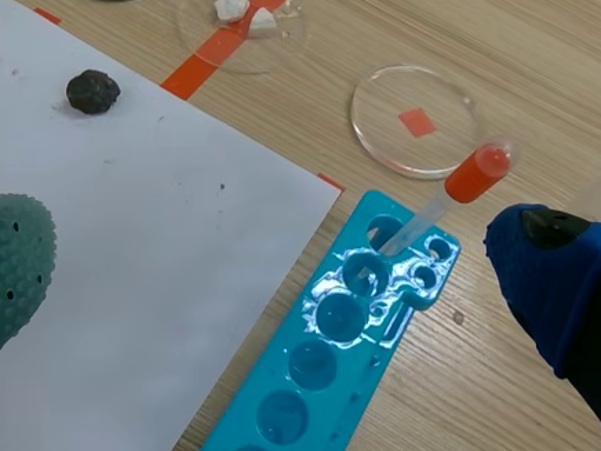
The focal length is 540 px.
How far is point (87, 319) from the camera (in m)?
0.269
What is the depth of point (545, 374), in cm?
30.2
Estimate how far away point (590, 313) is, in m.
0.088
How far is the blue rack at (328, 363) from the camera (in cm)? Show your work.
True size ≈ 5.6 cm
Opposite edges: (262, 354), (361, 414)
Apparent size = √((361 − 262)² + (414 − 354)²) = 116 px
Depth = focal length × true size ÷ apparent size = 540 × 5.6 ÷ 116 = 26.1 cm
